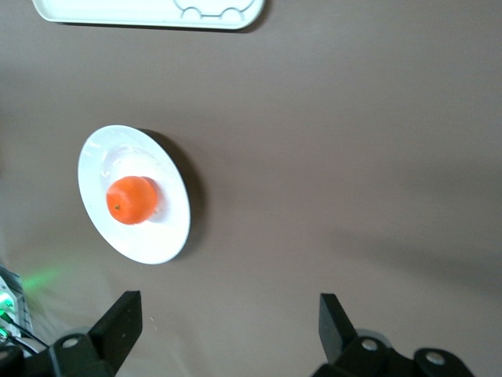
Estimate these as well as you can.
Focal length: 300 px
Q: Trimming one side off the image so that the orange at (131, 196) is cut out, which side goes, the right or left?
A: Left.
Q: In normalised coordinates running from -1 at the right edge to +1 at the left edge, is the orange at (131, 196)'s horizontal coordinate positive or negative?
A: Positive.
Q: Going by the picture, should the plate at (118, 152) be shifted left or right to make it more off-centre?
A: Left.
